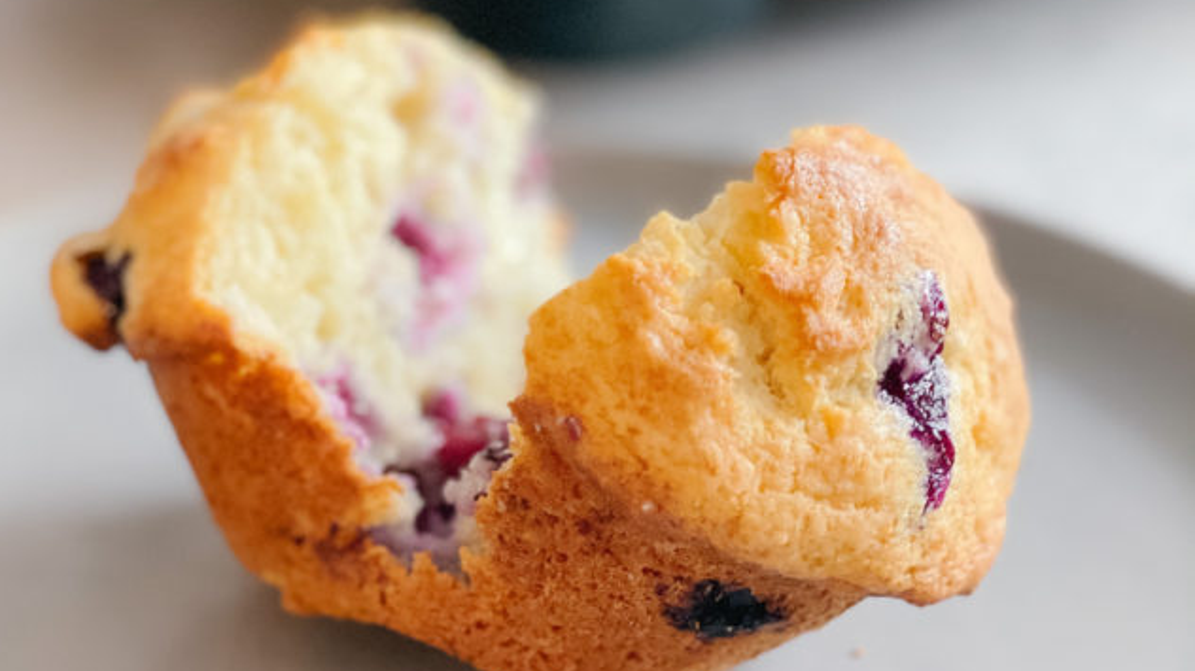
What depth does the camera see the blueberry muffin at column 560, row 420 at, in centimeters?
23.6 cm

